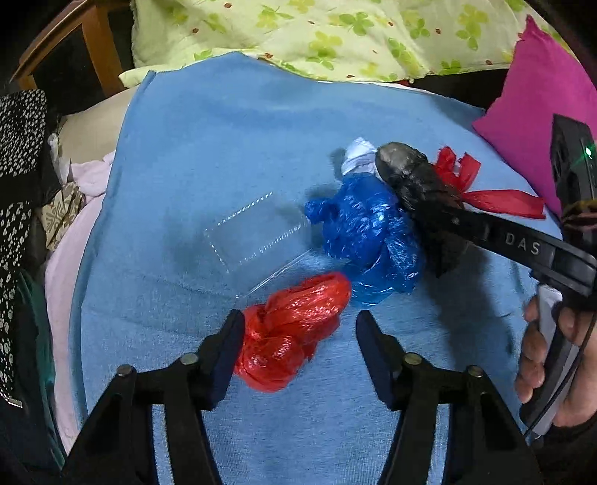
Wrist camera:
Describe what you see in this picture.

Several crumpled plastic bags and a clear plastic item lie on a blue cloth. Black gripper jaws reach in from the bottom, and a hand holds another black gripper device on the right. Patterned fabric, a bright pink cushion and piled clothes surround the cloth.

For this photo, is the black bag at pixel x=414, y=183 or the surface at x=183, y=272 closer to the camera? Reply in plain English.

The black bag at pixel x=414, y=183 and the surface at x=183, y=272 differ in depth, and the closer of them is the black bag at pixel x=414, y=183.

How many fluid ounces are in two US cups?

Two US cups equal 16 US fluid ounces.

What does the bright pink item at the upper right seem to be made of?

It seems to be made of fabric.

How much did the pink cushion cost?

The photo can't tell me that.

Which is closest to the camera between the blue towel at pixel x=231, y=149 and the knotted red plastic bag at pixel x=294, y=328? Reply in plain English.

Of the blue towel at pixel x=231, y=149 and the knotted red plastic bag at pixel x=294, y=328, the one in front from the camera's view is the knotted red plastic bag.

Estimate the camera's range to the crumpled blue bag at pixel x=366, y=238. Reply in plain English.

The camera is separated from the crumpled blue bag at pixel x=366, y=238 by 156 millimetres.

